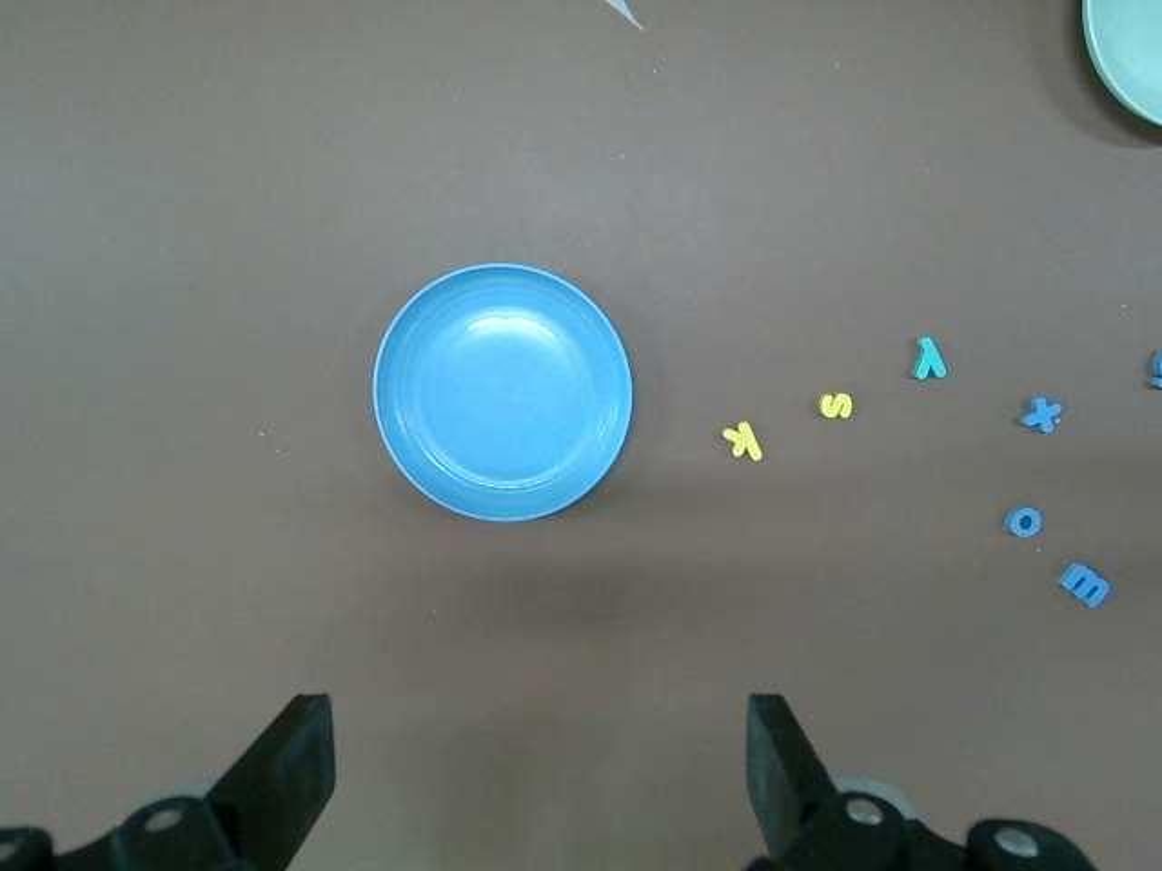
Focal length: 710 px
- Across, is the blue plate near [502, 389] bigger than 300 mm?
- nope
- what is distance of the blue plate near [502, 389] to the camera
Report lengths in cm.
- 55.3 cm
